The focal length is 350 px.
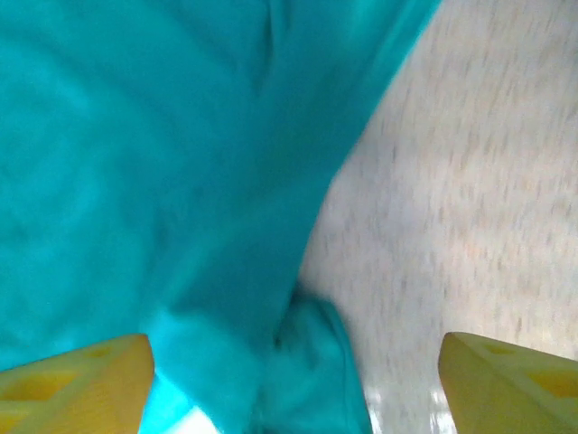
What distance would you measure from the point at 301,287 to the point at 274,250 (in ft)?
0.090

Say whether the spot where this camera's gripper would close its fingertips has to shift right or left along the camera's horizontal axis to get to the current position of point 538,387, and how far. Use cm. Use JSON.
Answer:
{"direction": "right", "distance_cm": 4.4}

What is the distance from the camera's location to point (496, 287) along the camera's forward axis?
0.193 m

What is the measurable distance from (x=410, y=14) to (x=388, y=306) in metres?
0.167

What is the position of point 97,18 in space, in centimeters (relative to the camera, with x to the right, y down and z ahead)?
(-12.8, -13.4, 23.2)

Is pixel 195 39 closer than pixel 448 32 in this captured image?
No

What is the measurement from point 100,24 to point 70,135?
76 millimetres

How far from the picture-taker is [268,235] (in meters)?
0.212

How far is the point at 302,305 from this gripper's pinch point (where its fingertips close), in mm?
116

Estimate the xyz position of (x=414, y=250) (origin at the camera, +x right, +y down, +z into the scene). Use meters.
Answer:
(0.070, 0.017, 0.201)

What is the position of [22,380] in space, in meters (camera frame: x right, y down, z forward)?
(-0.053, 0.032, 0.070)

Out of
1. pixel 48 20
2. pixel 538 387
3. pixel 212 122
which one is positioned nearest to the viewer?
pixel 538 387

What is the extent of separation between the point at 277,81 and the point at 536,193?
0.159m

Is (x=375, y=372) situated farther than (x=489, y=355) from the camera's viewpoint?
Yes

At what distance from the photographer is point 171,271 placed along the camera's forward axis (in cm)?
22.2

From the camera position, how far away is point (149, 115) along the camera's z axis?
0.226 metres

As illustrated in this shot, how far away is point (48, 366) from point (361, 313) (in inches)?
6.40

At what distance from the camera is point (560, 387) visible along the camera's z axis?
0.070 m

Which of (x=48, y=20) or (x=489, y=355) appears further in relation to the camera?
(x=48, y=20)

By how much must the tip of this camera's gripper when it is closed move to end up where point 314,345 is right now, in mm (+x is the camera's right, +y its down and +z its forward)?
(13, 38, 113)

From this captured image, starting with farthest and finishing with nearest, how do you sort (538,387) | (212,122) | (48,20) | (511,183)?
(48,20) > (212,122) > (511,183) > (538,387)

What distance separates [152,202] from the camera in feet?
0.741

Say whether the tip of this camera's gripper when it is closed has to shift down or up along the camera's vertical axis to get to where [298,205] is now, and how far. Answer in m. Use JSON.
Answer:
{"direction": "up", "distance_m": 0.043}

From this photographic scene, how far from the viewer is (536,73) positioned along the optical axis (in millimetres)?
191

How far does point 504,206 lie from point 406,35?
0.363ft

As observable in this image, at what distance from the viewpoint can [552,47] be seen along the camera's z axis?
0.623ft

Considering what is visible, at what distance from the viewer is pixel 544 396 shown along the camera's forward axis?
61mm
